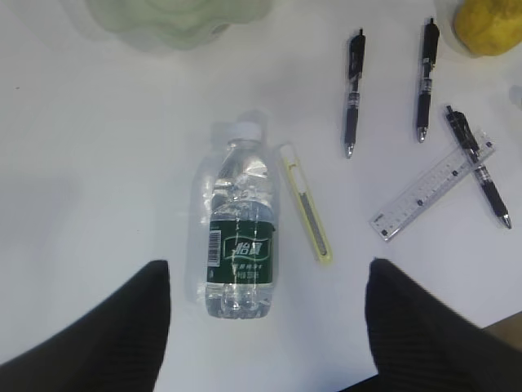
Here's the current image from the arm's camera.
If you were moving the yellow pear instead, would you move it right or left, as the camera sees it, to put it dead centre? Left
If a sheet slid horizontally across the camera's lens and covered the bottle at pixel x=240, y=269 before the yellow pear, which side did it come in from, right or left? Left
